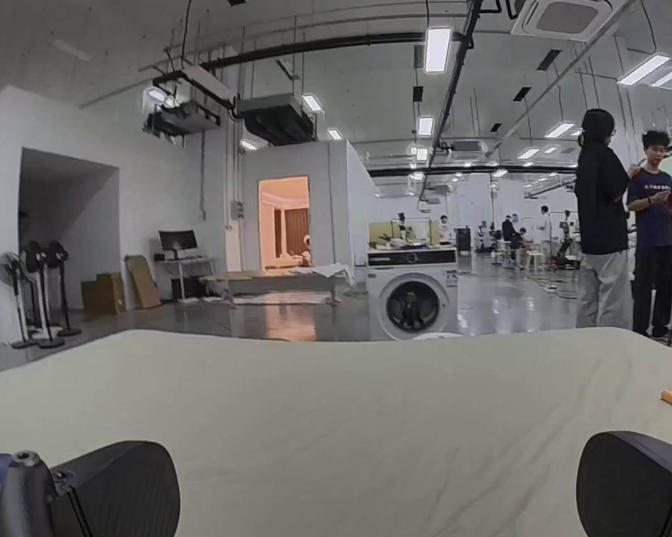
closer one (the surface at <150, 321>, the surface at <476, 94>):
the surface at <150, 321>
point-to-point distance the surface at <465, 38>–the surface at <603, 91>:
4.01 metres
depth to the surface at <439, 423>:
0.59 metres
